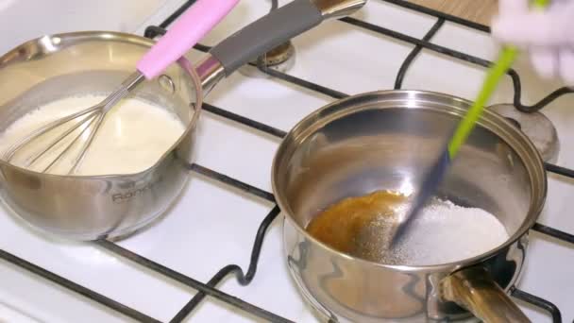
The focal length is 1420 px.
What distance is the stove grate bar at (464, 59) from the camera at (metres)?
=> Its depth is about 1.006 metres.
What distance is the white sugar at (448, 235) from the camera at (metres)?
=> Its depth is about 0.885 metres.
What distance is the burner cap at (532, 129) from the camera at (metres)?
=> Its depth is about 0.990 metres.
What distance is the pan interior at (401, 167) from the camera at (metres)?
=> Its depth is about 0.945 metres.
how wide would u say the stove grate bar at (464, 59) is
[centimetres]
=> Maybe 0.4 centimetres.
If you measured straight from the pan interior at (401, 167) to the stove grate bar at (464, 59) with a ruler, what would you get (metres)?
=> ~0.110 metres
